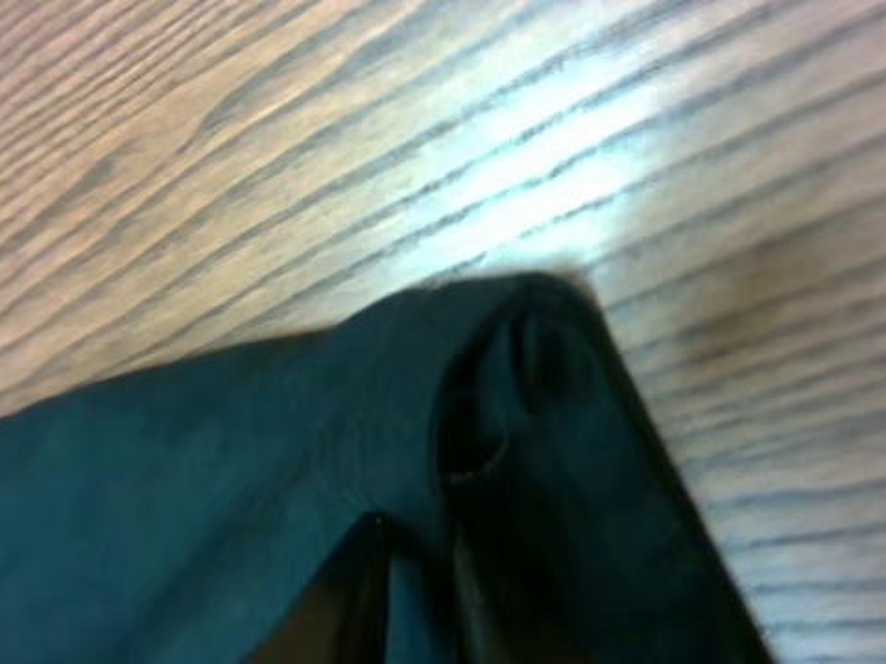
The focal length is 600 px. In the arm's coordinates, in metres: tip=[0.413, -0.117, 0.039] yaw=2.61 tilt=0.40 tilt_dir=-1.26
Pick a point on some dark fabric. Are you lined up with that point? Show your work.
Dark fabric: pixel (107, 532)
Spot straight below the gripper: (471, 456)
Error right in the picture ≈ -0.113 m
Error up in the picture ≈ -0.041 m
Picture right, in the arm's axes = (cos(yaw), sin(yaw)) = (cos(2.61), sin(2.61)) = (-0.862, 0.507)
Picture up, in the arm's axes = (-sin(yaw), cos(yaw)) = (-0.507, -0.862)
Move = error right × picture right + error up × picture up = -0.113 × (-0.862, 0.507) + (-0.041) × (-0.507, -0.862) = (0.118, -0.022) m
New position = tip + move = (0.413, -0.117) + (0.118, -0.022) = (0.531, -0.139) m
Distance to move = √(0.118² + (-0.022)²) = 0.120 m
Lined up (within 0.02 m)? 0.120 ≥ 0.02, so no
